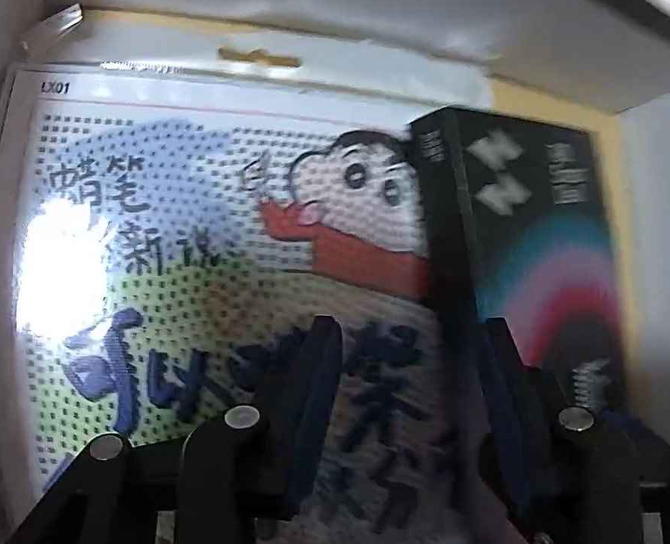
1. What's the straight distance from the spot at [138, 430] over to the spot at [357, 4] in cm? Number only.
14.8
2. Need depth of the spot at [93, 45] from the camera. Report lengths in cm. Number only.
12.1
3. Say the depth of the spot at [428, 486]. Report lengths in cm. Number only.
14.5
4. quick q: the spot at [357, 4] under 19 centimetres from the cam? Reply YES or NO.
YES
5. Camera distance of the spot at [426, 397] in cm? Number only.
14.5
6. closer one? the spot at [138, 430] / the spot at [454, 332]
spot at [138, 430]
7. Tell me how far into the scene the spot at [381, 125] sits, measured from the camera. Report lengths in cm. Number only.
14.4
